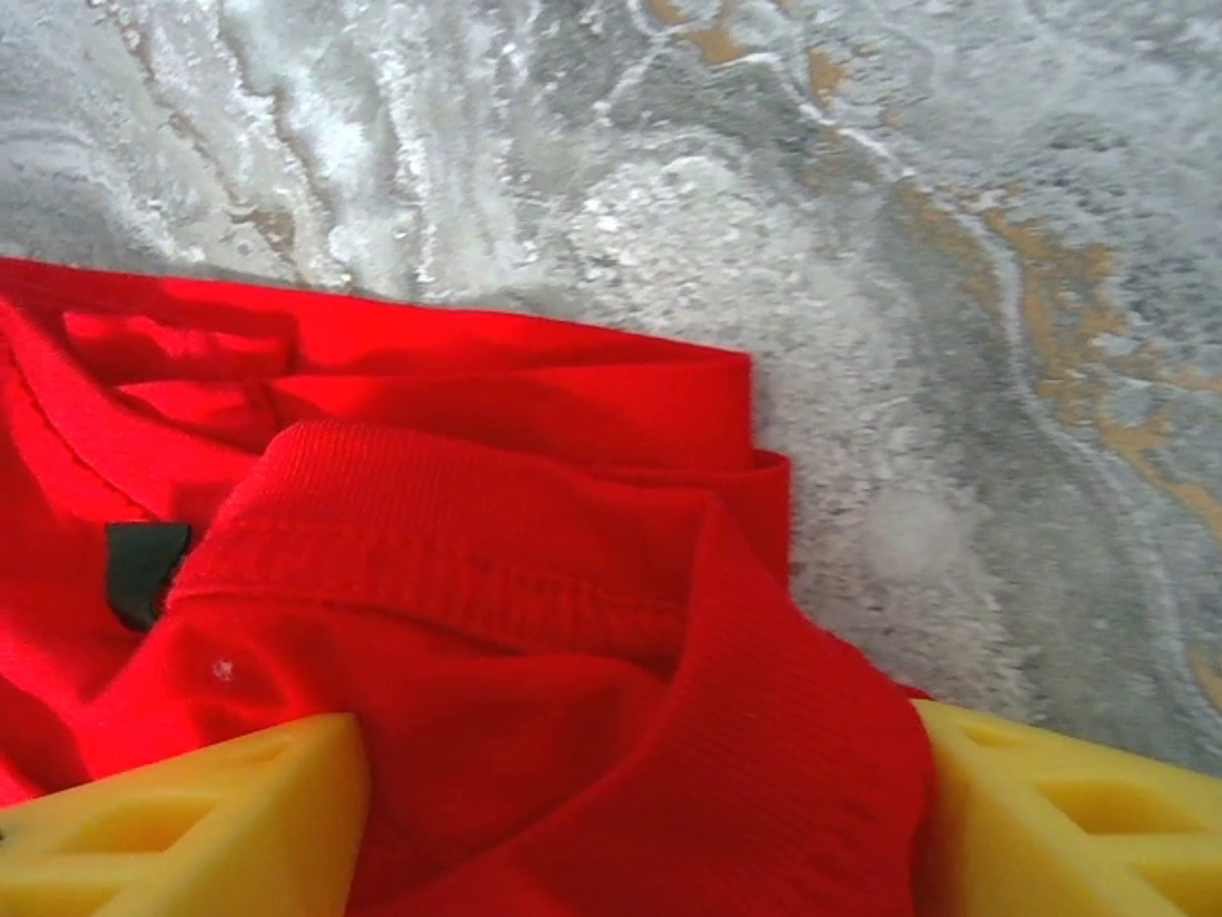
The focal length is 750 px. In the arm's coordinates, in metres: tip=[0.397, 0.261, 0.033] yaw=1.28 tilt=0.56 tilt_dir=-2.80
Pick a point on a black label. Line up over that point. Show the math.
Black label: at (144, 568)
Spot straight below the gripper: (622, 741)
Error right in the picture ~ -0.066 m
Error up in the picture ~ 0.022 m
Picture right, in the arm's axes = (cos(yaw), sin(yaw)) = (cos(1.28), sin(1.28)) = (0.287, 0.958)
Picture up, in the arm's axes = (-sin(yaw), cos(yaw)) = (-0.958, 0.287)
Move = error right * picture right + error up * picture up = -0.066 * (0.287, 0.958) + 0.022 * (-0.958, 0.287) = (-0.040, -0.057) m
Target = tip + move = (0.397, 0.261) + (-0.040, -0.057) = (0.357, 0.204) m
Length of the move = sqrt((-0.040)**2 + (-0.057)**2) = 0.070 m
Already lined up (within 0.02 m)? 0.070 >= 0.02, so no
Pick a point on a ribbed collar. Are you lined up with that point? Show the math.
Ribbed collar: at (764, 725)
Spot straight below the gripper: (622, 741)
Error right in the picture ~ 0.019 m
Error up in the picture ~ 0.009 m
Picture right, in the arm's axes = (cos(yaw), sin(yaw)) = (cos(1.28), sin(1.28)) = (0.287, 0.958)
Picture up, in the arm's axes = (-sin(yaw), cos(yaw)) = (-0.958, 0.287)
Move = error right * picture right + error up * picture up = 0.019 * (0.287, 0.958) + 0.009 * (-0.958, 0.287) = (-0.003, 0.021) m
Target = tip + move = (0.397, 0.261) + (-0.003, 0.021) = (0.394, 0.282) m
Length of the move = sqrt((-0.003)**2 + 0.021**2) = 0.021 m
Lined up (within 0.02 m)? 0.021 >= 0.02, so no
